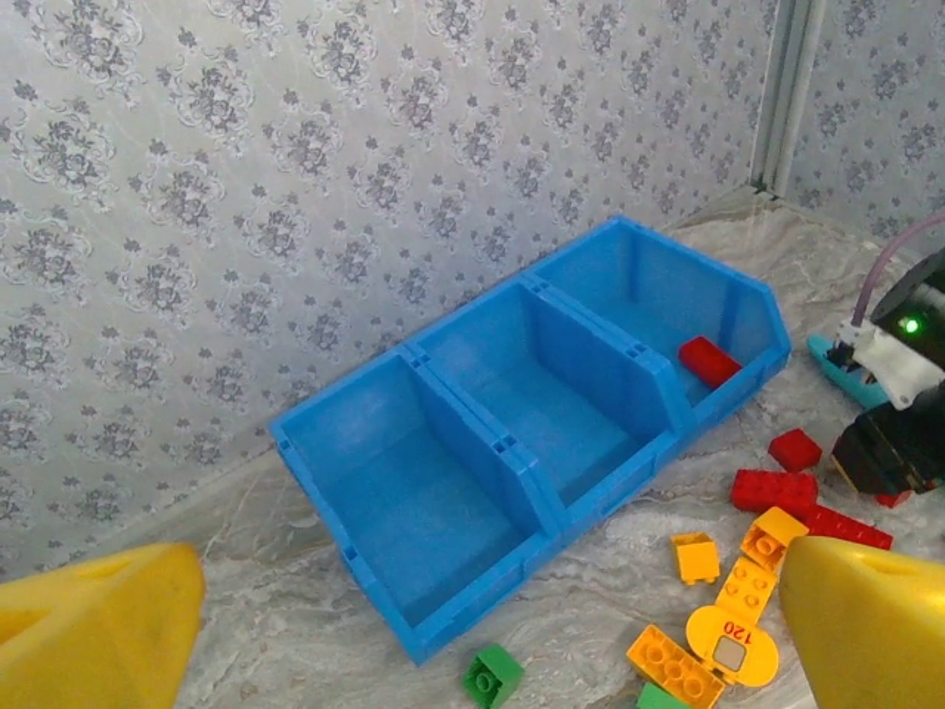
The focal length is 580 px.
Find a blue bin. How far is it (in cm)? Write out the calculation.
Location: (474, 449)
Edge pixels: (470, 304), (615, 508)
Size in pixels = sqrt((615 - 470)^2 + (508 - 304)^2) = 250 px
True size: about 24.8 cm
Depth = focal length * true size / size in pixels = 580 * 24.8 / 250 = 57.5 cm
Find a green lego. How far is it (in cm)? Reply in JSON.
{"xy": [493, 675], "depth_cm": 44.0}
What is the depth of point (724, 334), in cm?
62.8
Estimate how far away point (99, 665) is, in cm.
7.1
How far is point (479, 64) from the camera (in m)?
0.57
